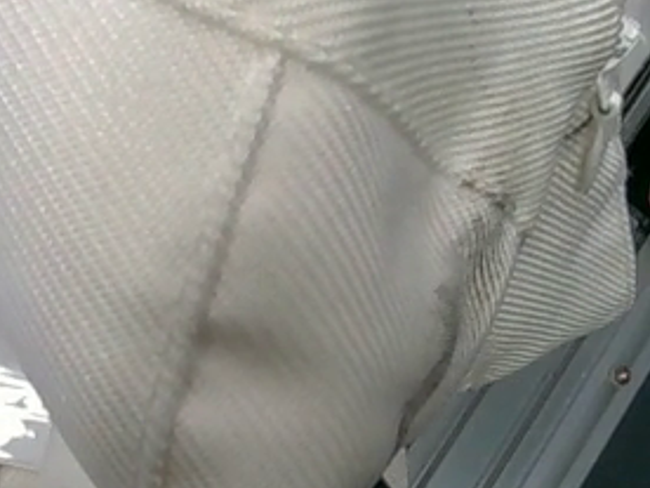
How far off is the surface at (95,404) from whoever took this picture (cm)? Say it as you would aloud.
seven centimetres
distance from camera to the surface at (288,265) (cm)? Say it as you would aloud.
seven centimetres
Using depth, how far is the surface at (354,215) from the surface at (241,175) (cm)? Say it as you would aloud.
one centimetre
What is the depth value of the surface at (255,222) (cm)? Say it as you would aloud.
seven centimetres
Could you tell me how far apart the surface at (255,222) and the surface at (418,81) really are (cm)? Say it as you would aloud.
two centimetres
